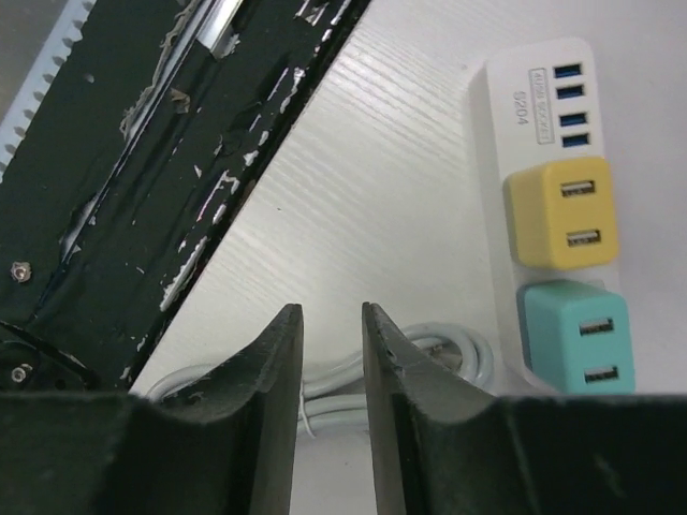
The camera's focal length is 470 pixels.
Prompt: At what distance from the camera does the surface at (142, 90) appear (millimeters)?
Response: roughly 240 millimeters

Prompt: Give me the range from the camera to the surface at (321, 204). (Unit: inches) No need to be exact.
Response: roughly 10 inches

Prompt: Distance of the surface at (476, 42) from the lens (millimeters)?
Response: roughly 238 millimeters

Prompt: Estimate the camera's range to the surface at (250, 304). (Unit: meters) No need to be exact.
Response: roughly 0.25 meters

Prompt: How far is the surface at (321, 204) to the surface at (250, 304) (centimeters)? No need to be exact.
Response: roughly 7 centimeters

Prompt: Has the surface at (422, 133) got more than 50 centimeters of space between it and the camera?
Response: no

